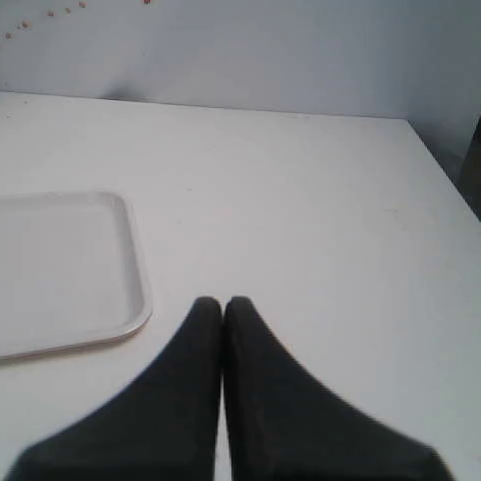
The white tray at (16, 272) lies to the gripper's left.
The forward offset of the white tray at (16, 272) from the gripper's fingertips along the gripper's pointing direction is 252 millimetres.
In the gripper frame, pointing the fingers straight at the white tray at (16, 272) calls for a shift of 154 millimetres to the left and 100 millimetres down.
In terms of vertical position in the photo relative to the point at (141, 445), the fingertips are further up.
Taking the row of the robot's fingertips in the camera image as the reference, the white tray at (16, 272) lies above it.
